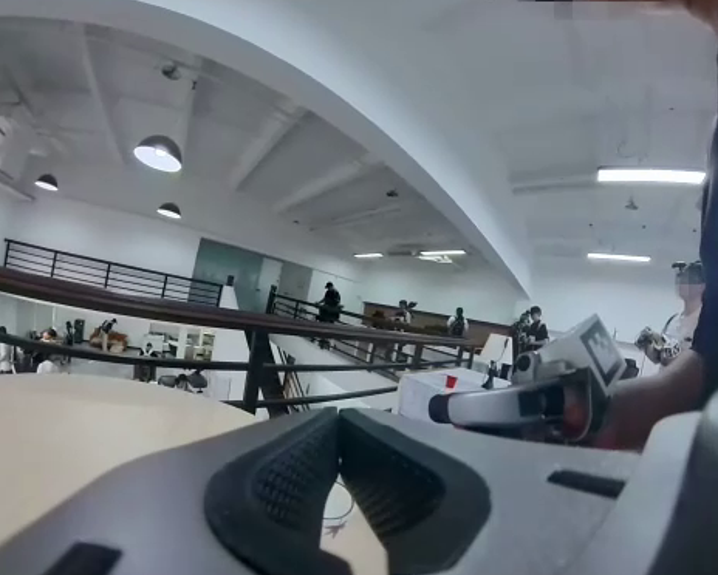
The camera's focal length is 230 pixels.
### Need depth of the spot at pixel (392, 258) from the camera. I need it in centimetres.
730.5 cm.

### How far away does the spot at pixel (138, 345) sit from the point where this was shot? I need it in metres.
5.155 m.

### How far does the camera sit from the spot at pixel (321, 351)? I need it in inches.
189.2 in.

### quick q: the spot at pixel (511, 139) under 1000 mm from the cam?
No.

